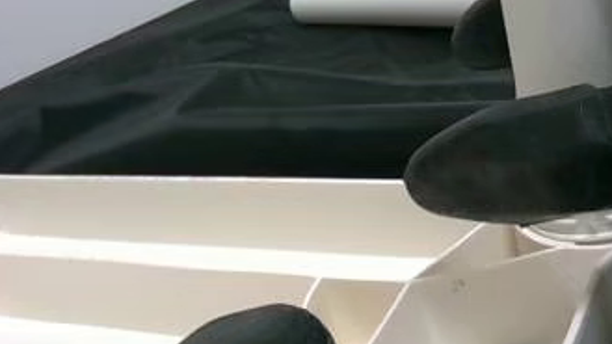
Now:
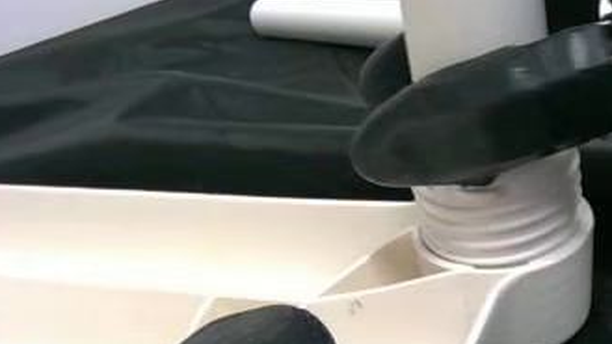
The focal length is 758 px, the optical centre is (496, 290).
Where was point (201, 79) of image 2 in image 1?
[251, 68]
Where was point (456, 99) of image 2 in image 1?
moved
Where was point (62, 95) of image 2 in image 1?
[124, 93]
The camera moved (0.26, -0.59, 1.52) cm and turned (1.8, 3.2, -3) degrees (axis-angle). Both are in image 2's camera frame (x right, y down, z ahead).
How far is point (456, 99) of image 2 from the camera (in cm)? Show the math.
Match in image 1: it moved, so can't triangulate
Estimated depth ≈ 18.1 cm
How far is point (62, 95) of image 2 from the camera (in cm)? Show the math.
Match in image 1: (124, 93)
Lens distortion: too large to triangulate
Estimated depth ≈ 36.1 cm
